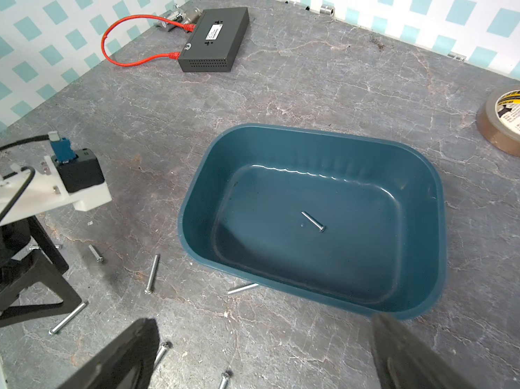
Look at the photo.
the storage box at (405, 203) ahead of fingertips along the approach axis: 18 centimetres
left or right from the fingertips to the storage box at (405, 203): right
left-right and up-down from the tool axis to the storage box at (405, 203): right 16 centimetres; down 3 centimetres
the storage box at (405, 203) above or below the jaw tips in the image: above
